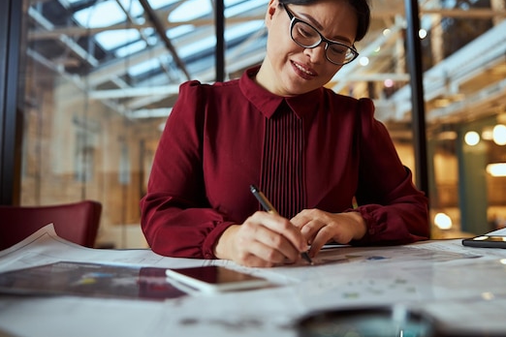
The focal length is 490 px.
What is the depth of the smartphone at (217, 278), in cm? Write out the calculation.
Opposite edges: (170, 278), (264, 278)
Actual size across the view ≈ 13.6 cm
Apparent size = 264 - 170 = 94 px
Distance from the camera = focal length · actual size / apparent size = 490 · 13.6 / 94 = 70.9 cm
